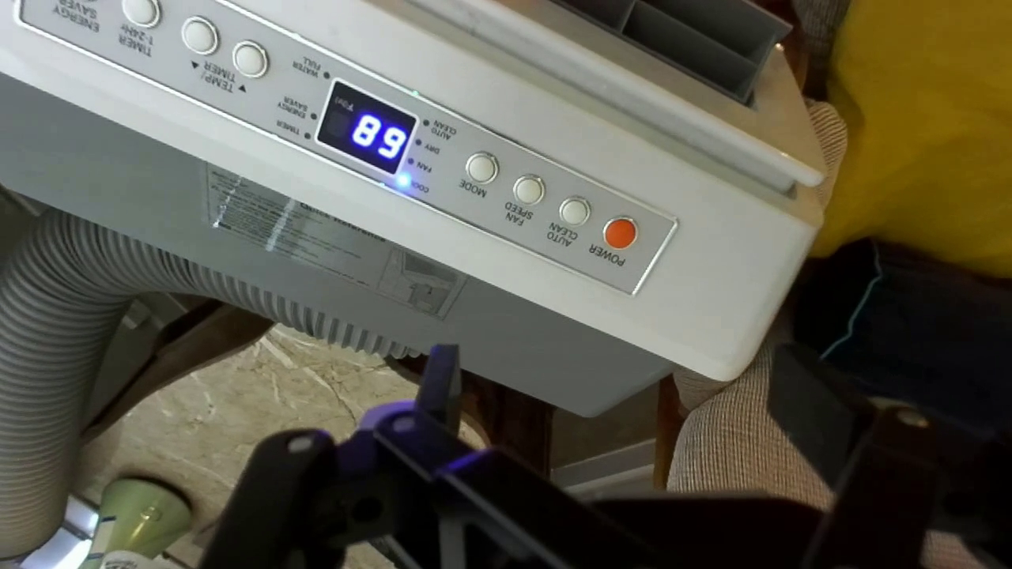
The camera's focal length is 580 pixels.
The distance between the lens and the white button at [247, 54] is 26 centimetres.
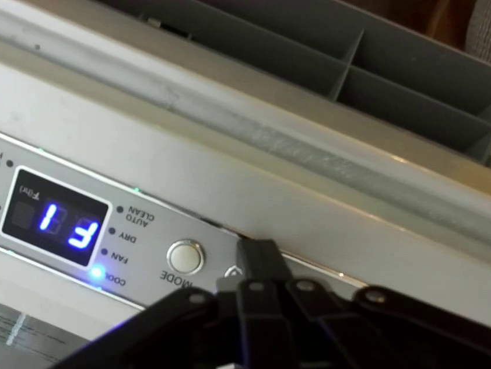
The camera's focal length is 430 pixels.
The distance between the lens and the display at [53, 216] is 18 centimetres.
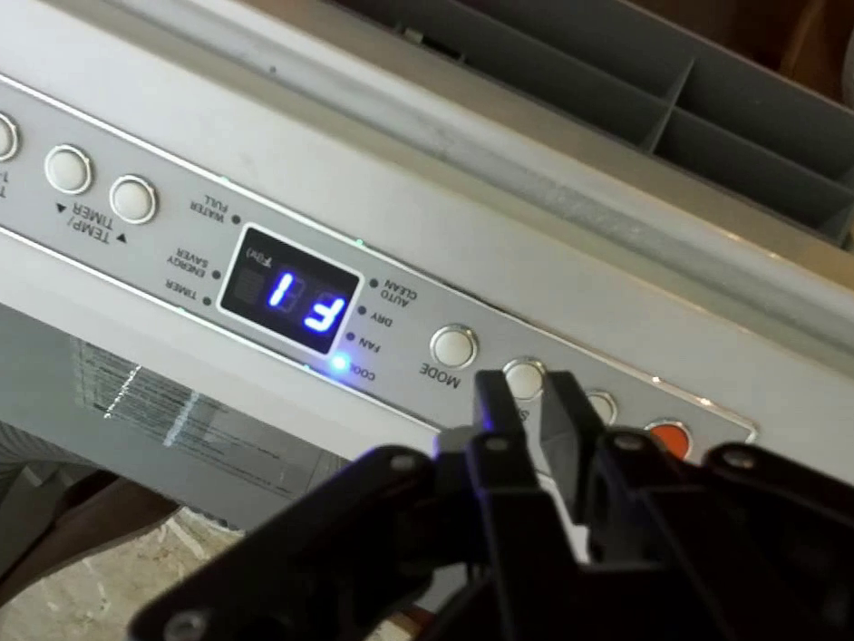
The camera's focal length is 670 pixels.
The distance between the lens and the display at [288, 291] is 22 centimetres.
